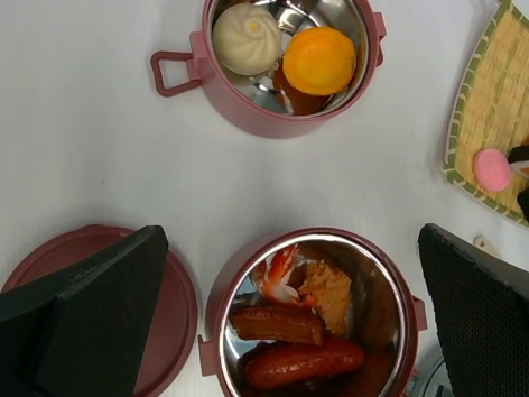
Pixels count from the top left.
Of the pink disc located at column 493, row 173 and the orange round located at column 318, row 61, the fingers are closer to the orange round.
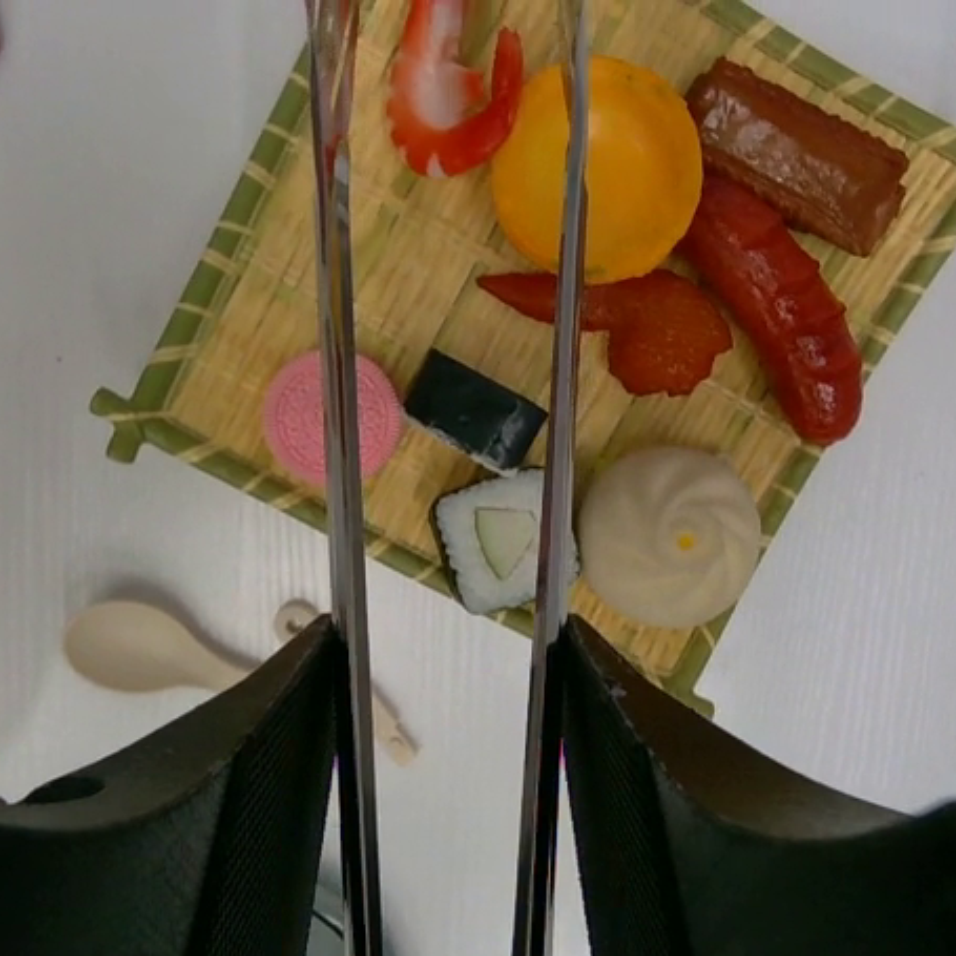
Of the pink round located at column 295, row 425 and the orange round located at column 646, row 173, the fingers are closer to the pink round.
